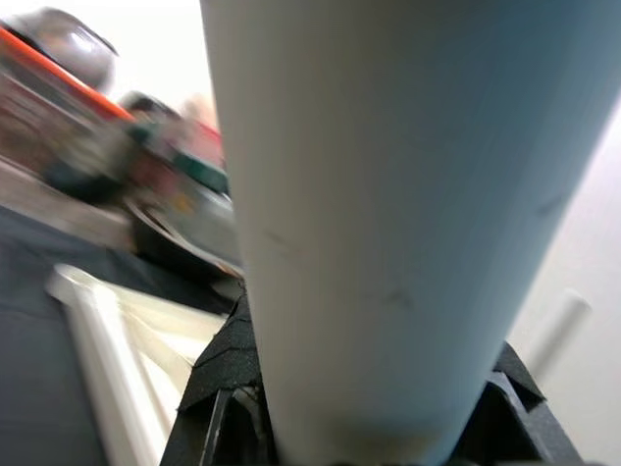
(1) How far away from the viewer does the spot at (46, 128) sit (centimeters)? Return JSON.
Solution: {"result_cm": 104.0}
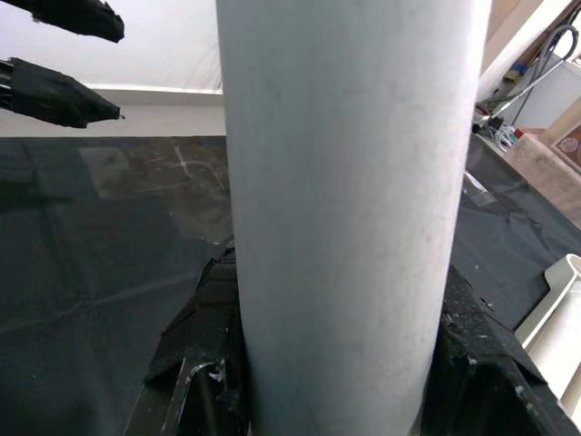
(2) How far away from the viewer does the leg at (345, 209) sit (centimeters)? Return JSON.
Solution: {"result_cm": 5.0}
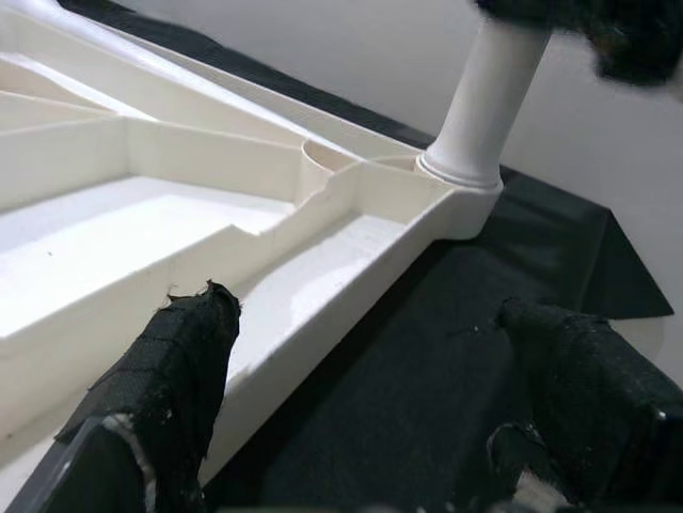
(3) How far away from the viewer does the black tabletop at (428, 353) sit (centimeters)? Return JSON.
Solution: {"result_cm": 20.6}
